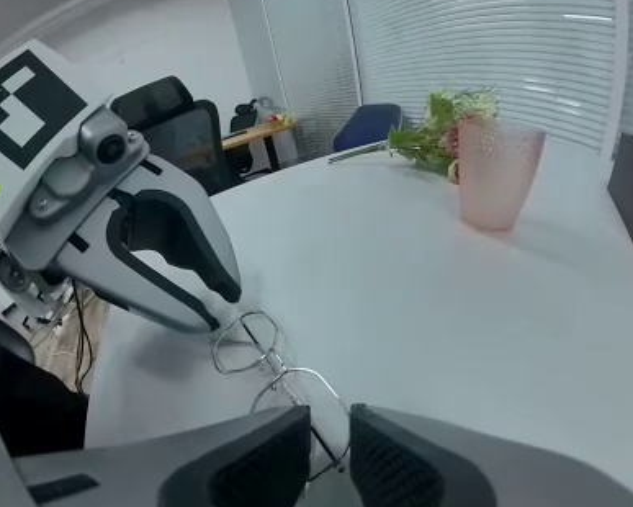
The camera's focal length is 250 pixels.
the depth at the surface at (391, 143)? 37.4 cm
If I'm looking through this camera, how far away is the surface at (303, 133)? 201.8 cm
Give me the depth of the surface at (246, 301). 20.5 cm
Which of these is closer to the viewer: the surface at (347, 77) or the surface at (197, 349)? the surface at (197, 349)
how far is it the surface at (303, 133) to the surface at (391, 143) 185.8 cm
Tell me how far into the scene the surface at (385, 406) sits, measured from the camera. 11.1 cm
